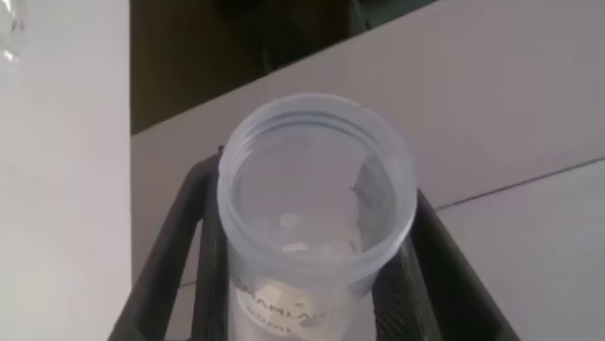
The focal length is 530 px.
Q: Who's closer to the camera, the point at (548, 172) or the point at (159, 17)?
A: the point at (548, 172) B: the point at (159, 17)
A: A
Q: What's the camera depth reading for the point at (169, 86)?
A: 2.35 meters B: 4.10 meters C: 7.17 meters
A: A
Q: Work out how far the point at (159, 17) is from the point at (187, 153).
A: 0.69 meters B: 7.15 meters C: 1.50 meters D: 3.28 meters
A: C
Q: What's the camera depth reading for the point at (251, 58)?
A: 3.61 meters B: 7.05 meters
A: A
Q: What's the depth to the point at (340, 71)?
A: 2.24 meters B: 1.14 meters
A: B
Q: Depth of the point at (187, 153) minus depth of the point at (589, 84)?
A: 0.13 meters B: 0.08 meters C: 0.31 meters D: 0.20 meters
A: D
